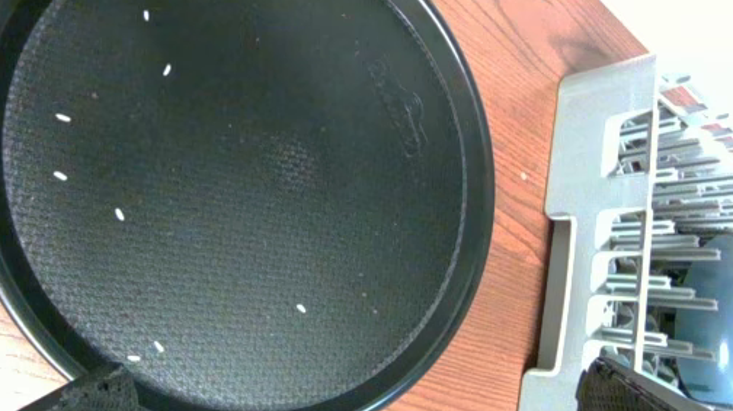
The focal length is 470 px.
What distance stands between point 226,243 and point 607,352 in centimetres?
32.7

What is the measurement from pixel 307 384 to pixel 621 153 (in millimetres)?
358

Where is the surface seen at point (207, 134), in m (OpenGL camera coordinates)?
(-0.100, 0.044, -0.294)

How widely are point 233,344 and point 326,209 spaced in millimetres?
110

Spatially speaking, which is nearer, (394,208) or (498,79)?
(394,208)

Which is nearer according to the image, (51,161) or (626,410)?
(626,410)

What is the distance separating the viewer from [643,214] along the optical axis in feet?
1.34

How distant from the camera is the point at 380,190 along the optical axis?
1.198 ft

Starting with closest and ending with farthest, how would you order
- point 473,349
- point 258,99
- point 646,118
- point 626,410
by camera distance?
point 626,410, point 258,99, point 473,349, point 646,118

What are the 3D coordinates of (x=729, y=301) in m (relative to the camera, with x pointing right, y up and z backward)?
(0.383, -0.101, -0.497)

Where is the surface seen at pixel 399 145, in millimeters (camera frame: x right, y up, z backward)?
(26, 47, -379)

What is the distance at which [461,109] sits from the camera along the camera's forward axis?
16.17 inches

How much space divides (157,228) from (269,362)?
0.11 meters

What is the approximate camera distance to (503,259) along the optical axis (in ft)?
1.47

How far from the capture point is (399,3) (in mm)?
382

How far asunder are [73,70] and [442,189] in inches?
10.81

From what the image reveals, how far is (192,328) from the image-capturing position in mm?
279

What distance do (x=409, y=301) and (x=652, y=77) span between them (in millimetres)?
316

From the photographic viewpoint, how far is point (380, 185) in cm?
36.6

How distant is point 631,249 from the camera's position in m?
0.41

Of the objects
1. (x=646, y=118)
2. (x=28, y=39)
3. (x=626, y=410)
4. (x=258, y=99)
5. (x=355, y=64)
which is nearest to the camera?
(x=626, y=410)

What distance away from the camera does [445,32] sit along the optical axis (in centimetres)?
39.0
